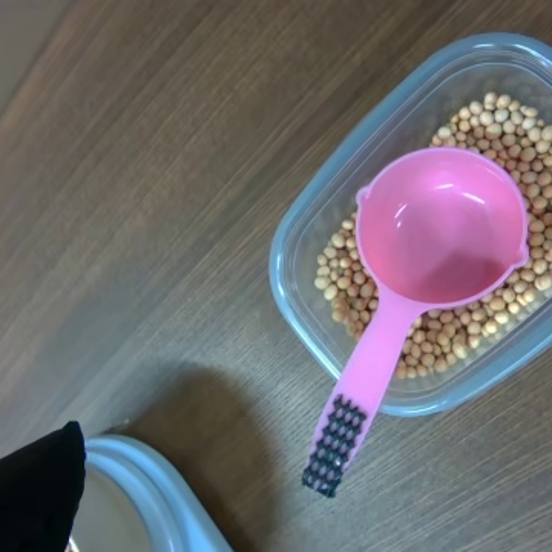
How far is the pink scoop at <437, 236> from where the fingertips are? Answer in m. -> 0.161 metres
